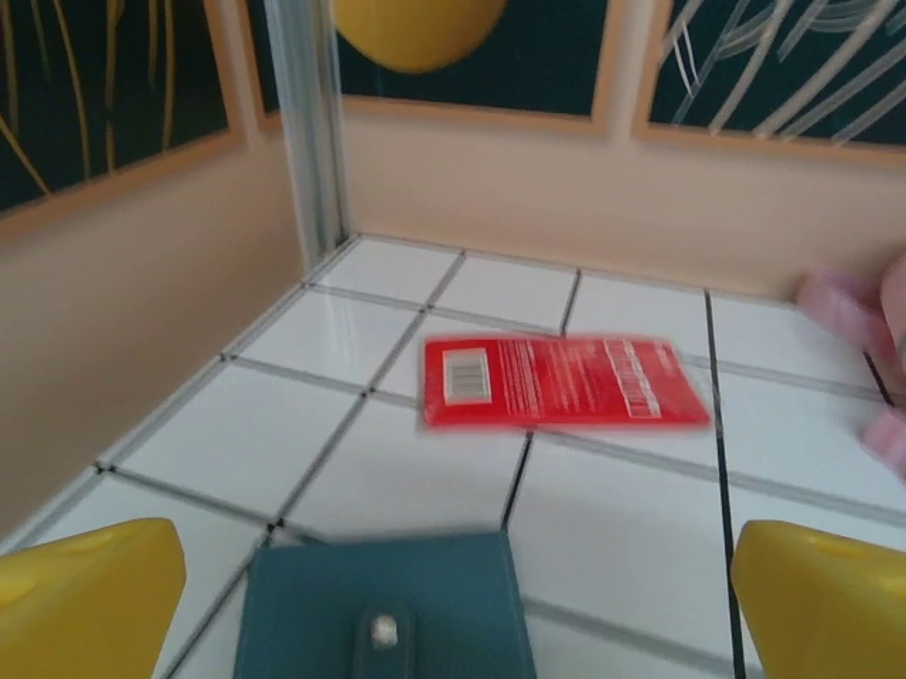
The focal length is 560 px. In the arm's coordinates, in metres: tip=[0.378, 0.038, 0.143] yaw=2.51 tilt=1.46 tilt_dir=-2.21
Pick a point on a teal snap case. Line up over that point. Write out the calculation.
Teal snap case: pixel (384, 616)
Spot straight below the gripper: below the image
Offset right in the image: about -0.023 m
Offset up in the image: about 0.056 m
Image right, in the arm's axes = (cos(yaw), sin(yaw)) = (cos(2.51), sin(2.51)) = (-0.807, 0.590)
Image up, in the arm's axes = (-sin(yaw), cos(yaw)) = (-0.590, -0.807)
Move = offset right * image right + offset up * image up = -0.023 * (-0.807, 0.590) + 0.056 * (-0.590, -0.807) = (-0.014, -0.059) m
Target = tip + move = (0.378, 0.038) + (-0.014, -0.059) = (0.364, -0.021) m
Distance to move = sqrt((-0.014)^2 + (-0.059)^2) = 0.061 m
Already lined up (within 0.02 m)? 0.061 >= 0.02, so no
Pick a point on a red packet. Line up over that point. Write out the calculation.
Red packet: pixel (565, 379)
Spot straight below the gripper: below the image
Offset right in the image: about 0.070 m
Offset up in the image: about 0.209 m
Image right, in the arm's axes = (cos(yaw), sin(yaw)) = (cos(2.51), sin(2.51)) = (-0.807, 0.590)
Image up, in the arm's axes = (-sin(yaw), cos(yaw)) = (-0.590, -0.807)
Move = offset right * image right + offset up * image up = 0.070 * (-0.807, 0.590) + 0.209 * (-0.590, -0.807) = (-0.180, -0.127) m
Target = tip + move = (0.378, 0.038) + (-0.180, -0.127) = (0.198, -0.089) m
Distance to move = sqrt((-0.180)^2 + (-0.127)^2) = 0.220 m
Already lined up (within 0.02 m)? 0.220 >= 0.02, so no
